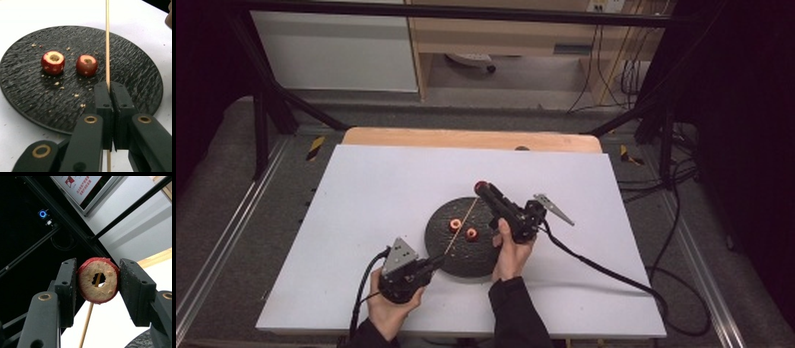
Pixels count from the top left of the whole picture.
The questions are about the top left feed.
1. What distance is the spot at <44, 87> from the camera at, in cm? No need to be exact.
18 cm
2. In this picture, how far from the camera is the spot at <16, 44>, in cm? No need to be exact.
22 cm
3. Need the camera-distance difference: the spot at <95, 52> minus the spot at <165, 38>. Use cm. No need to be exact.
-9 cm
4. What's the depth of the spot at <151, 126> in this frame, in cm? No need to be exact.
6 cm
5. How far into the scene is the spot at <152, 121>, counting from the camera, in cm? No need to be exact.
7 cm
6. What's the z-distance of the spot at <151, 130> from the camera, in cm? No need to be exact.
6 cm
